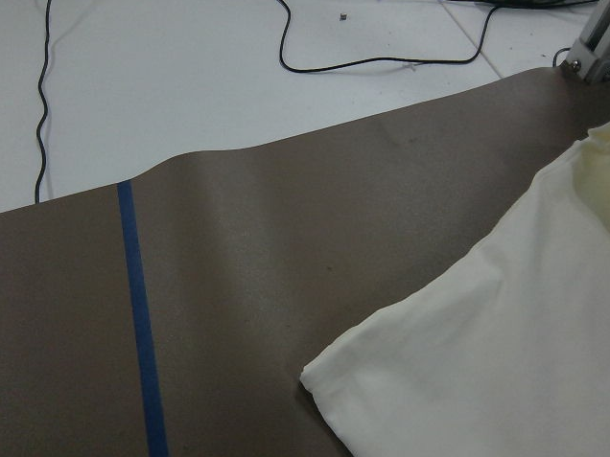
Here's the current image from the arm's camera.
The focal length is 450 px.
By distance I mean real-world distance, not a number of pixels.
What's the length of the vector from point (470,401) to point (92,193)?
28.5 cm.
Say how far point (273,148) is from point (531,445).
25.0 cm.
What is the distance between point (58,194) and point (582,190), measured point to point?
46.9 cm.
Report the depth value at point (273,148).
34.1 cm.
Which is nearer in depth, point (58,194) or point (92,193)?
Point (92,193).
